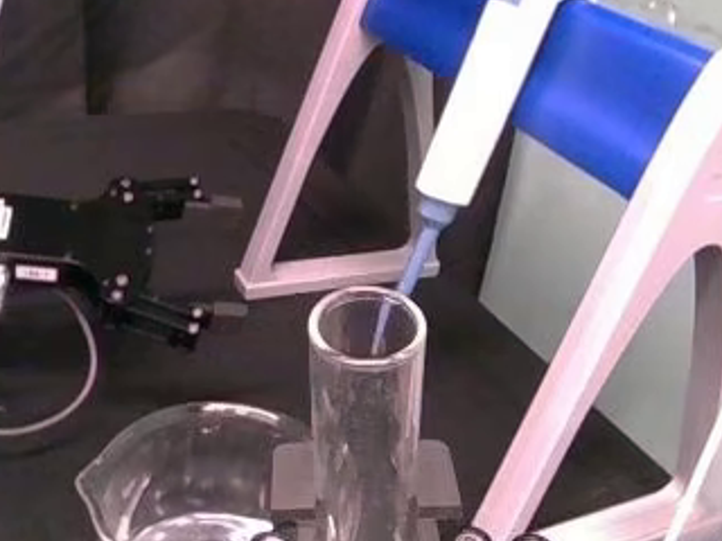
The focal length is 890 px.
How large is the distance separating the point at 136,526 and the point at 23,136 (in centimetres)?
56.4

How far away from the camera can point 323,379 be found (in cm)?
13.2

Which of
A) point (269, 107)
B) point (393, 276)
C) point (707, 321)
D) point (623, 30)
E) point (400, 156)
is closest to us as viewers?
point (623, 30)

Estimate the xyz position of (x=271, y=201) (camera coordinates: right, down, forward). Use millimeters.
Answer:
(-64, -50, 631)

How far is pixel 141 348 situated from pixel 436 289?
0.243 metres

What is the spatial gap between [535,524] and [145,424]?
0.858ft

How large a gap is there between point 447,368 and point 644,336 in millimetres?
423

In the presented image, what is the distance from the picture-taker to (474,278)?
3.836 ft

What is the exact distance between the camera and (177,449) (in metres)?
0.357

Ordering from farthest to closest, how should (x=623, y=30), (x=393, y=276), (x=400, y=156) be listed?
(x=400, y=156) → (x=393, y=276) → (x=623, y=30)

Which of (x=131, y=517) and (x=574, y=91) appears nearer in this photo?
(x=131, y=517)

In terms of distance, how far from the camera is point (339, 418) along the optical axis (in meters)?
0.134

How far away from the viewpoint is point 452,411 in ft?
1.904

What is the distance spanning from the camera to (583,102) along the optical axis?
41.2 centimetres

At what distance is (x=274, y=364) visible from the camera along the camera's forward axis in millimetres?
592

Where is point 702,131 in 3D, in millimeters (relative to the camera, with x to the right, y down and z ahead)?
(132, -54, 351)

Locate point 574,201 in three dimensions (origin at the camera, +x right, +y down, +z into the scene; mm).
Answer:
(233, -78, 998)

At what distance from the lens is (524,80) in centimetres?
44.0

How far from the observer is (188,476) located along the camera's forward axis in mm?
366

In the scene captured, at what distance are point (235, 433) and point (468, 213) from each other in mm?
743

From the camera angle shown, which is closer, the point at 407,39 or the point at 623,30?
the point at 623,30

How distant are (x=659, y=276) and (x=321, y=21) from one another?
64.4 centimetres

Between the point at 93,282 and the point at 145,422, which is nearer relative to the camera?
the point at 145,422
